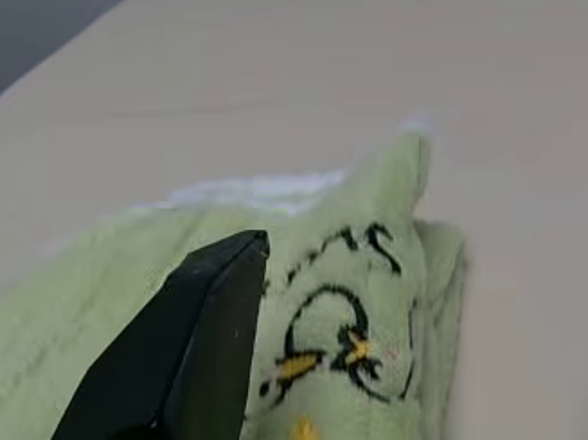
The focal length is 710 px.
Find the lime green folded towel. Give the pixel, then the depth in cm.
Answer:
(313, 340), 17.6 cm

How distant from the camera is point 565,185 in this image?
0.30m

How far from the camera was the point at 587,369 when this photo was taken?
21.1cm

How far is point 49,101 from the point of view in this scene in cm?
52.8

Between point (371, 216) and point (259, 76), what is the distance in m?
0.31

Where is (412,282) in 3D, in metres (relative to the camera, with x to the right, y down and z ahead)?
(0.033, 0.018, 0.193)

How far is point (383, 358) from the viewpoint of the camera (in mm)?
170

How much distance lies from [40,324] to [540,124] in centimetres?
25.8

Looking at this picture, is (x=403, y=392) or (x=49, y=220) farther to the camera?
(x=49, y=220)

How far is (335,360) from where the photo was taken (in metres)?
0.17

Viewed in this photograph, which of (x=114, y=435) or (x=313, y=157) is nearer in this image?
(x=114, y=435)

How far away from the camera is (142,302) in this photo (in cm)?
20.6

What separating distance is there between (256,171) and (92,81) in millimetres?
232

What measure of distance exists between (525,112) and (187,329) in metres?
0.32

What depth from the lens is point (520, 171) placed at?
0.32 meters

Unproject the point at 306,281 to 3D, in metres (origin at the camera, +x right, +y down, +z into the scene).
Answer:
(0.004, 0.017, 0.193)

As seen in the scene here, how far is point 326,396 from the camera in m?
0.16

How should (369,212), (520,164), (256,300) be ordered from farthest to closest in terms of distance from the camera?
(520,164)
(369,212)
(256,300)
